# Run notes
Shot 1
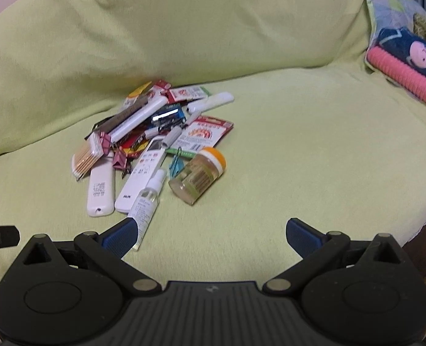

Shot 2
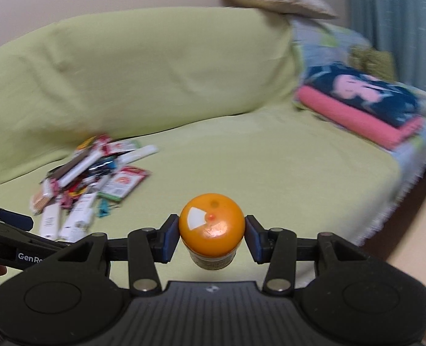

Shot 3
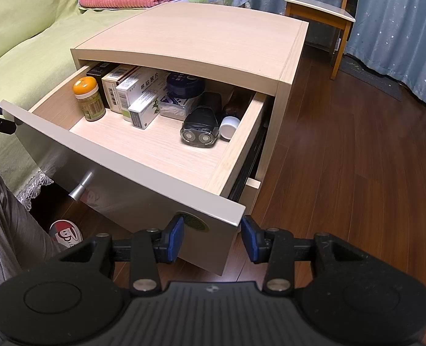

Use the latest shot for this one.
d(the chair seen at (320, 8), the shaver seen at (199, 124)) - 41 inches.
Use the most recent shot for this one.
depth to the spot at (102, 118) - 15 inches.
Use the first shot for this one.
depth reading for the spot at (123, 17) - 18 inches.
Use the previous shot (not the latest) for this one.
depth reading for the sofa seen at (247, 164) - 21 inches.
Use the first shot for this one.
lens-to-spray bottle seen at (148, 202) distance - 12 inches.
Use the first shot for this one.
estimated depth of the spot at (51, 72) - 17 inches.
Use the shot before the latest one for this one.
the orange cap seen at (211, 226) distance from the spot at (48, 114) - 28 inches.
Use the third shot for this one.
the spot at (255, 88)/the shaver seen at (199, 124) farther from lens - The shaver seen at (199, 124).
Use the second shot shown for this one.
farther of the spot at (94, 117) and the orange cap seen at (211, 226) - The spot at (94, 117).
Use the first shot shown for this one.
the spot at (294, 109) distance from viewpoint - 17 inches.
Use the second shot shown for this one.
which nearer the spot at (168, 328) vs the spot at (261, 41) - The spot at (168, 328).
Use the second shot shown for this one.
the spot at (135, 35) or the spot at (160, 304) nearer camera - The spot at (160, 304).
